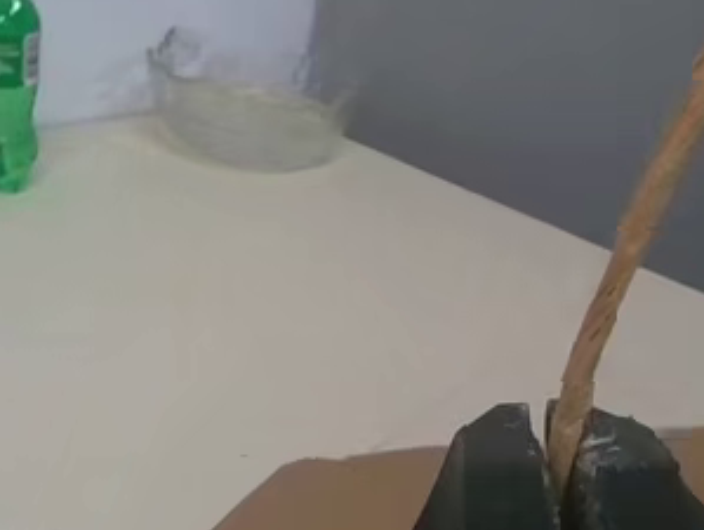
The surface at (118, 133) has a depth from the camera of 763 millimetres.
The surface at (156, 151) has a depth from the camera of 742 millimetres.
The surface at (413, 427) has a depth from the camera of 444 millimetres.
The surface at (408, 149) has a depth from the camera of 913 millimetres.
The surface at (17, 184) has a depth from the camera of 633 millimetres.
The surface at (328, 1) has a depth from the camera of 922 millimetres.
